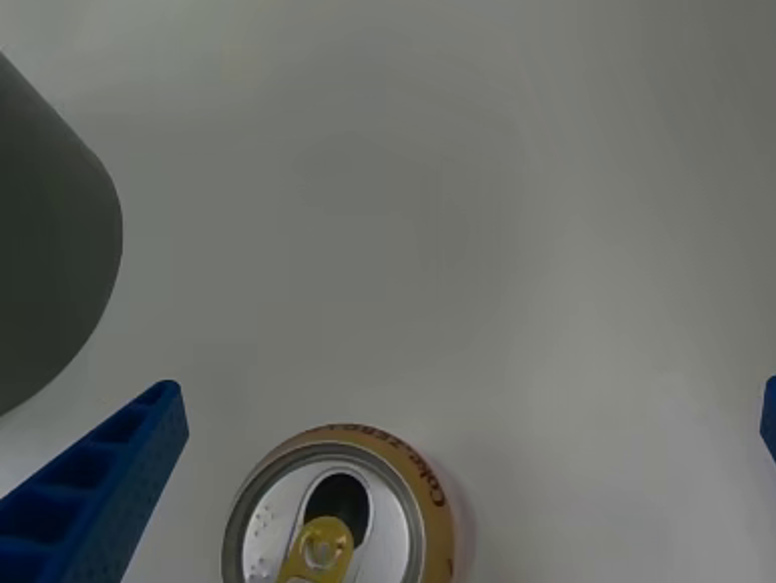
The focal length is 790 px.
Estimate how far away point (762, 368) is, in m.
0.340
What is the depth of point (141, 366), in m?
0.351
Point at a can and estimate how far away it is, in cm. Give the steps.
Location: (332, 549)
Endpoints: (222, 553), (455, 553)
Size in the image = 455 - 222 = 233 px
Actual size ≈ 6.1 cm
Depth = focal length × actual size / size in the image = 790 × 6.1 / 233 = 20.7 cm
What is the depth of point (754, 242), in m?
0.362
